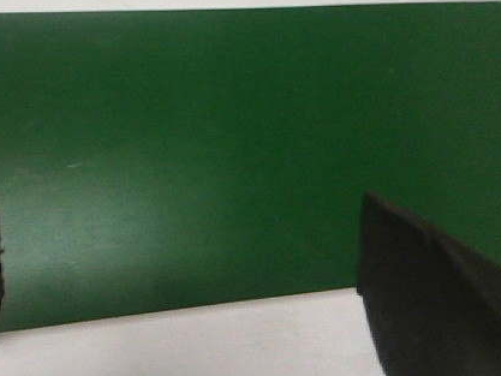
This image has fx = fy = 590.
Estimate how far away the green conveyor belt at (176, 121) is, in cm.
29.5
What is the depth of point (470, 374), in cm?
7.8
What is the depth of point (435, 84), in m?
0.319
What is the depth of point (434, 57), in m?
0.324
